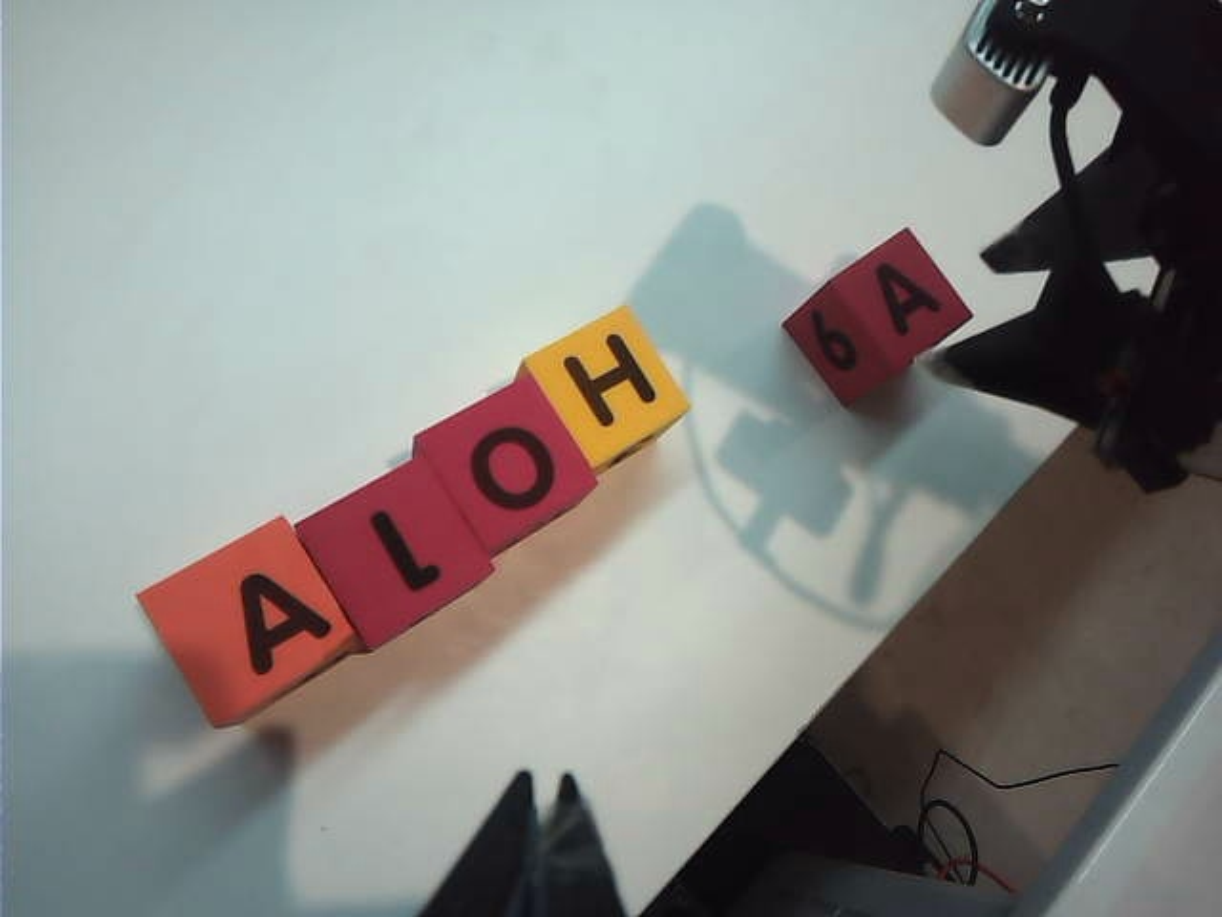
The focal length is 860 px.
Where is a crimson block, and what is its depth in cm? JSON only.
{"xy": [396, 553], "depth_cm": 30.2}
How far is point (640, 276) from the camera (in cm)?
41.0
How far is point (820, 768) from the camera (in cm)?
101.2
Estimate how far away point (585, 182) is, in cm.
41.4
